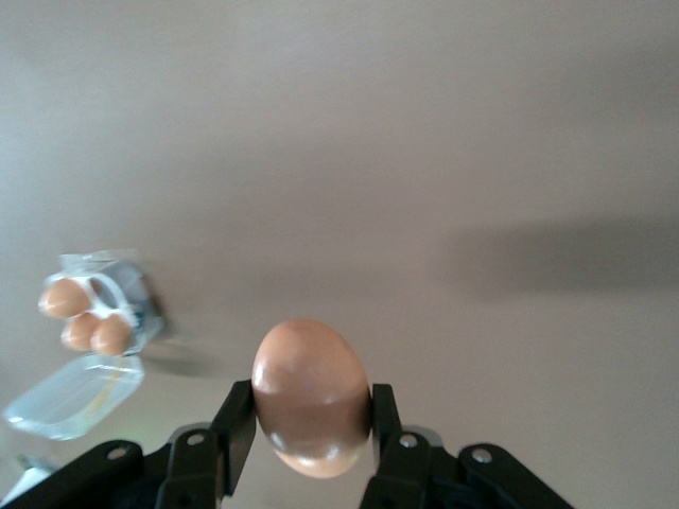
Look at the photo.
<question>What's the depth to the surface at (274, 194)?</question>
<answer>Looks like 31.7 cm.</answer>
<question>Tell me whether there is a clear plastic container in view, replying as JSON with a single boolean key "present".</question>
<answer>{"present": true}</answer>
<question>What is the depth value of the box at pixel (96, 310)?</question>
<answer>Roughly 42.9 cm.</answer>
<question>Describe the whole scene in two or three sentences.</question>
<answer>A black two-fingered gripper holds a shiny brown egg above a plain, light greyish surface. To the left, a clear plastic carton lies open with more brown eggs in it. Soft shadows fall across the otherwise mostly empty surface.</answer>
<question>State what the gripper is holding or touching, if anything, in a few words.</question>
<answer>A brown egg.</answer>
